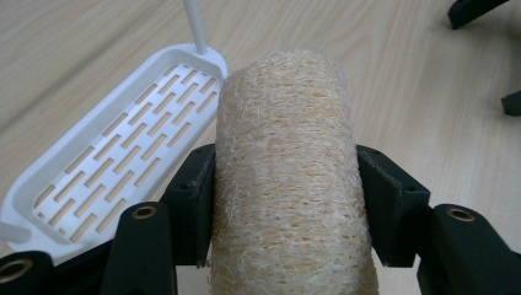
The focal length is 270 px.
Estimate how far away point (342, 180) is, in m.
0.062
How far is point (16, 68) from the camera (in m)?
0.219
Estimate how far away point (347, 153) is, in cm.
6.7
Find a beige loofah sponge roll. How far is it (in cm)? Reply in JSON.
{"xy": [289, 166], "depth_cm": 6.0}
